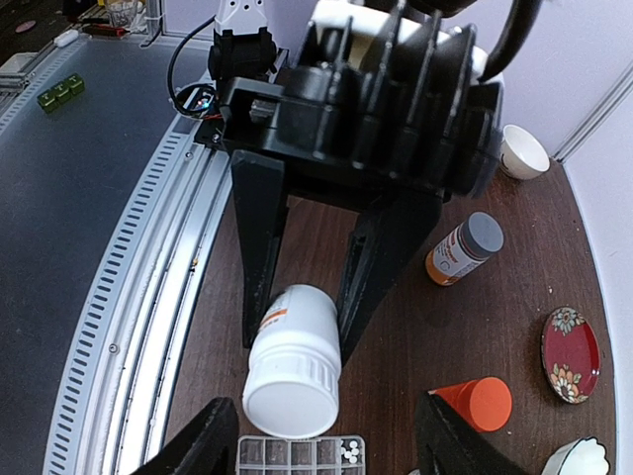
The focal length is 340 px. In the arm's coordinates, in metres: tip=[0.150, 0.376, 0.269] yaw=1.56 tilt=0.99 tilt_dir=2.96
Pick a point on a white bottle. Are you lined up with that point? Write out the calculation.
White bottle: pixel (291, 390)
Where the gripper would land if it went straight down: (326, 414)
Gap right in the image ≈ -0.012 m
Gap up in the image ≈ 0.007 m
Image right, in the arm's axes = (cos(yaw), sin(yaw)) = (cos(1.56), sin(1.56)) = (0.011, 1.000)
Image up, in the arm's axes = (-sin(yaw), cos(yaw)) = (-1.000, 0.011)
Move = gap right · image right + gap up · image up = -0.012 · (0.011, 1.000) + 0.007 · (-1.000, 0.011) = (-0.007, -0.012) m
Target = tip + move = (0.150, 0.376) + (-0.007, -0.012) = (0.143, 0.364) m
Distance to move = √((-0.007)² + (-0.012)²) = 0.014 m
Lined up (within 0.02 m)? 0.014 < 0.02, so yes
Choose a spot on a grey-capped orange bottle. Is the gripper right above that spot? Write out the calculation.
Grey-capped orange bottle: pixel (476, 239)
Where the gripper would land if it went straight down: (326, 414)
Gap right in the image ≈ 0.204 m
Gap up in the image ≈ 0.169 m
Image right, in the arm's axes = (cos(yaw), sin(yaw)) = (cos(1.56), sin(1.56)) = (0.011, 1.000)
Image up, in the arm's axes = (-sin(yaw), cos(yaw)) = (-1.000, 0.011)
Move = gap right · image right + gap up · image up = 0.204 · (0.011, 1.000) + 0.169 · (-1.000, 0.011) = (-0.167, 0.206) m
Target = tip + move = (0.150, 0.376) + (-0.167, 0.206) = (-0.017, 0.582) m
Distance to move = √((-0.167)² + 0.206²) = 0.265 m
Lined up (within 0.02 m)? 0.265 ≥ 0.02, so no
